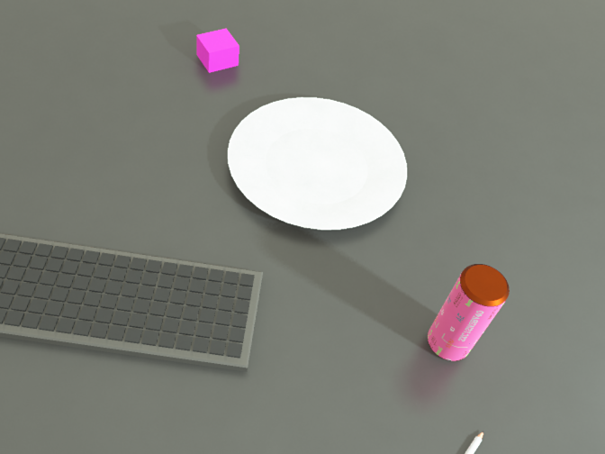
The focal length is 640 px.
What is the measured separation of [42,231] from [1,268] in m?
0.078

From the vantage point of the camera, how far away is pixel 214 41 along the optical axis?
3.345ft

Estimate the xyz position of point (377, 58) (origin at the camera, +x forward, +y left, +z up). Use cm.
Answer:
(110.7, -13.0, 29.2)

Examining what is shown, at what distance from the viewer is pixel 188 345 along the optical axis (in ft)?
2.348

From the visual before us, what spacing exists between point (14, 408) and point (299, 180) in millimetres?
457

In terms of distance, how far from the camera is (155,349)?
28.01 inches

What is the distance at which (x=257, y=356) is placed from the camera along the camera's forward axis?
0.736 metres

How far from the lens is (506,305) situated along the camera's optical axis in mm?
821

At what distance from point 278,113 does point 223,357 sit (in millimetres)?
411

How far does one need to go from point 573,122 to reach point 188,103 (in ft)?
2.069

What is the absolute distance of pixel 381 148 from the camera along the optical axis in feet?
3.129

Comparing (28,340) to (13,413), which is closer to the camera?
(13,413)

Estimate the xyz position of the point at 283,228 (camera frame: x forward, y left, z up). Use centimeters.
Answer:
(85.5, 2.6, -0.2)

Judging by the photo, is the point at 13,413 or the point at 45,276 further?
the point at 45,276

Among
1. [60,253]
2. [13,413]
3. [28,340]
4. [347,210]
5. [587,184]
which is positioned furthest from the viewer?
[587,184]

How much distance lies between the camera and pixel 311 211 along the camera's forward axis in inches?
34.07

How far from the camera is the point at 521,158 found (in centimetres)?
99.4
